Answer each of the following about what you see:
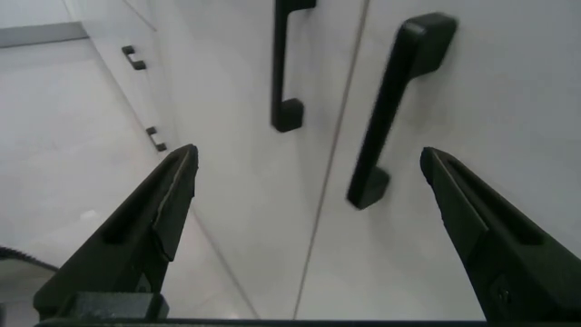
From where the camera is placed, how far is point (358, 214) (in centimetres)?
21.2

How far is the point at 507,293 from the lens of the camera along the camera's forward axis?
76 millimetres

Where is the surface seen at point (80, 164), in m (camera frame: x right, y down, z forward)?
(-0.723, 0.012, 1.021)

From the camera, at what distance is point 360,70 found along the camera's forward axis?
16.5cm

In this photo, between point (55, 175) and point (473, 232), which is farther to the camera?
point (55, 175)

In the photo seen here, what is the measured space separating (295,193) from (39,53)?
2.043m

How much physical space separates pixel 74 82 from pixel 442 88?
1.730 metres

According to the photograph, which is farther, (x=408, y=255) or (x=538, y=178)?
(x=408, y=255)

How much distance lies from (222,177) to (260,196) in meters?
0.112

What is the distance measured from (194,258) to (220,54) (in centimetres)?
62.8

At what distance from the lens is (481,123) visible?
0.124 meters

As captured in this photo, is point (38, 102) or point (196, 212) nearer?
point (196, 212)

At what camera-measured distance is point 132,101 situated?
0.980 metres

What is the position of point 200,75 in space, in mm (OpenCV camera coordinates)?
(-112, -107, 371)

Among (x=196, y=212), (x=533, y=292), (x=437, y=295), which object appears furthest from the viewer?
(x=196, y=212)

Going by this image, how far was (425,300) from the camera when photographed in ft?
0.614

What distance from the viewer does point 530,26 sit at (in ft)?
0.331

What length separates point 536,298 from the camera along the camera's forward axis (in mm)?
66

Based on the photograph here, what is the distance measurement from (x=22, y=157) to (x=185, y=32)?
1063 millimetres

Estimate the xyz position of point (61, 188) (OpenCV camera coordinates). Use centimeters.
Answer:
(-72.7, 8.6, 94.0)

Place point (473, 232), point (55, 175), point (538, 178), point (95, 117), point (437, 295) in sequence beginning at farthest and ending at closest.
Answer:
1. point (95, 117)
2. point (55, 175)
3. point (437, 295)
4. point (538, 178)
5. point (473, 232)

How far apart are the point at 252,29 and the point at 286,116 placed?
3.26 inches

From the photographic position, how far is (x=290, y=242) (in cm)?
32.4
